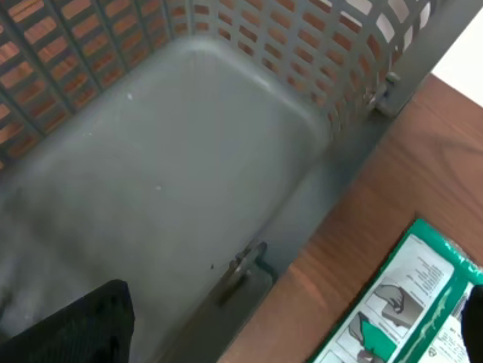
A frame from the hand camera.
Query: Should you shift left or right to be lined up with the grey basket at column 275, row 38?
Result: Left
Query: Forward gap along the gripper's axis between gripper tips and the grey basket? No need to be exact. Spell it out.
Result: Thirty-eight centimetres
